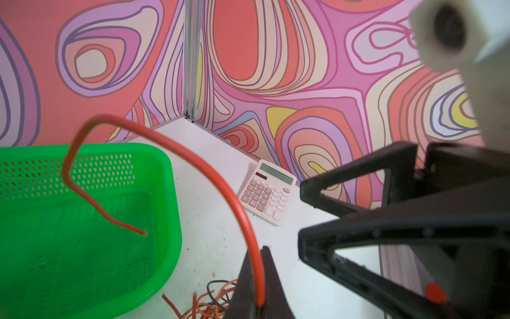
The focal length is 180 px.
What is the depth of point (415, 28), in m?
0.095
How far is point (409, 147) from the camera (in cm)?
11.4
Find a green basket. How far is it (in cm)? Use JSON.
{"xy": [80, 267], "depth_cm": 27.5}
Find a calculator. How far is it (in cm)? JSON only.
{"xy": [266, 192], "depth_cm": 46.6}
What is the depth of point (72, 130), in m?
0.400
